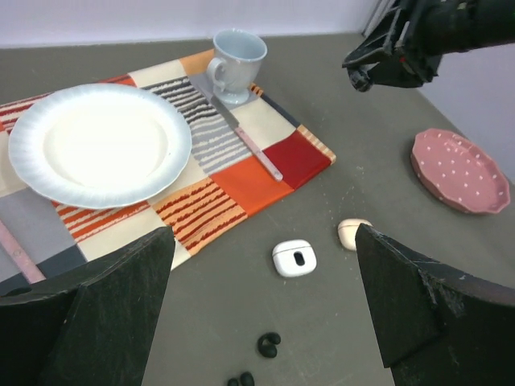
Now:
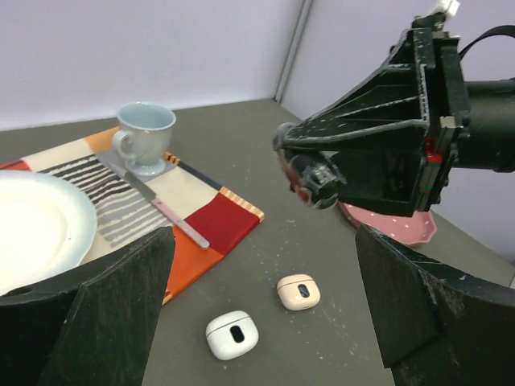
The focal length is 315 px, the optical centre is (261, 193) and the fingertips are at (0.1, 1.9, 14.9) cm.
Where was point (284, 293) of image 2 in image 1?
[343, 233]
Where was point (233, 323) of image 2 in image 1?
[297, 249]
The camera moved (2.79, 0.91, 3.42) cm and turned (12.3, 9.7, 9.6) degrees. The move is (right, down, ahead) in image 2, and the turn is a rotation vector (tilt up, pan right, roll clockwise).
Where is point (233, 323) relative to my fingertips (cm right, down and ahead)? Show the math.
Match in image 1: (297, 249)
Lens distortion: small
Corrected for the turn = (297, 249) rotated by (-12.3, -9.7, -9.6) degrees = (259, 319)
Disparity in x = 259 - 233 = 26 px
Pixels from centre = 259 - 261 = -2 px
Depth = (focal length · move right - pixels from centre · move ahead) / disparity = (315 · 2.79 - (-2) · 3.42) / 26 = (878.85 - (-6.84)) / 26 = 885.69 / 26 = 34.1 cm
Right of the camera = (x - centre x) · depth / focal length = (233 - 261) · 34.1 / 315 = -3.0 cm
Down from the camera = (y - centre y) · depth / focal length = (323 - 193) · 34.1 / 315 = 14.1 cm
From the fingertips = (right, down, depth) - fingertips = (-3.0, 14.1, 34.1) - (0.1, 1.9, 14.9) = (-3.1, 12.2, 19.2) cm
If I closed now, would that point be between the fingertips? no
